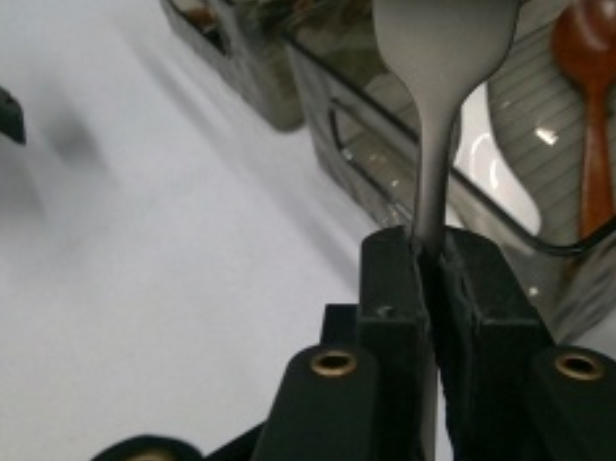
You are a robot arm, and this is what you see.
(1) Say the depth of the spot at pixel (494, 92). Roughly is fine. Say it as you would aloud.
Solution: Thirty centimetres
(2) Checking: how far is the spot at pixel (93, 145) from the spot at pixel (465, 168)? Roughly is fine. Say it as you would aloud.
Solution: Twenty-one centimetres
(3) Judging from the image, how far is the spot at pixel (197, 3) from the spot at pixel (494, 92)? Roughly is fine. Say it as you would aloud.
Solution: Sixteen centimetres
(4) How far away from the viewer does the spot at pixel (197, 3) sit? Roughly is fine. Say it as you would aloud.
Solution: Thirty-one centimetres
(5) which of the spot at pixel (93, 145) and the spot at pixel (3, 113) does the camera see from farther away
Solution: The spot at pixel (93, 145)
(6) Work out how far the spot at pixel (465, 168) is from the camera's viewpoint. Roughly is fine. Say it as you would aloud.
Solution: Twenty-five centimetres
(7) Distance of the spot at pixel (11, 286) from the lens? Roughly is fine. Say it as you would aloud.
Solution: Twenty-eight centimetres
